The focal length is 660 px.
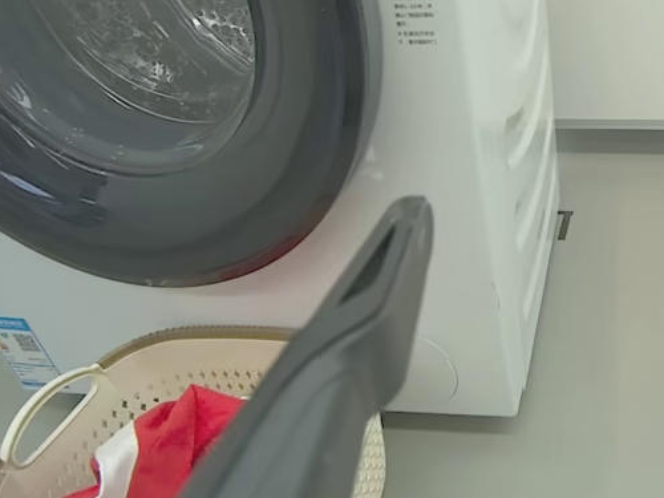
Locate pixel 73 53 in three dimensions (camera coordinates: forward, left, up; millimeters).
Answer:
(642, 219, 172)

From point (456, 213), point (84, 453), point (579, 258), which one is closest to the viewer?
point (456, 213)

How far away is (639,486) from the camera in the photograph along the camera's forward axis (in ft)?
1.914

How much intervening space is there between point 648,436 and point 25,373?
72.8cm

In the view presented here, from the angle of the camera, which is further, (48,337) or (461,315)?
(48,337)

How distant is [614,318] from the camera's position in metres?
0.782

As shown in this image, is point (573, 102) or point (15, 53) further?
point (573, 102)

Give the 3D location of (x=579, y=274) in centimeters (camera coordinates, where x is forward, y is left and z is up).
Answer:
(87.5, -34.2, -3.9)

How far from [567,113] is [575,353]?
51.1 cm

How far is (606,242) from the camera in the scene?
3.023 feet

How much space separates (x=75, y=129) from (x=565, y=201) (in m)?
0.716

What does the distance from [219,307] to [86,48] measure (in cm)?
26.4

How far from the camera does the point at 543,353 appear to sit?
0.769m

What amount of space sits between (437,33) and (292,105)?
0.393ft

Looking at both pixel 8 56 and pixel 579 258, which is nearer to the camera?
pixel 8 56

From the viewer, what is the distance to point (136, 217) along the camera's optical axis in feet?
2.064

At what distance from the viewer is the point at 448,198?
1.784 ft

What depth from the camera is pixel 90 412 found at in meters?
0.705

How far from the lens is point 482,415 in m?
0.720

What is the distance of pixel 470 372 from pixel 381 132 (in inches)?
10.57

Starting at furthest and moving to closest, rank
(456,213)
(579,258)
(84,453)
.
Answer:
(579,258)
(84,453)
(456,213)

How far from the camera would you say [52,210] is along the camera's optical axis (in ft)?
2.161

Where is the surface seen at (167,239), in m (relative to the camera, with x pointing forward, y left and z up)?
(0.617, 0.134, 0.009)
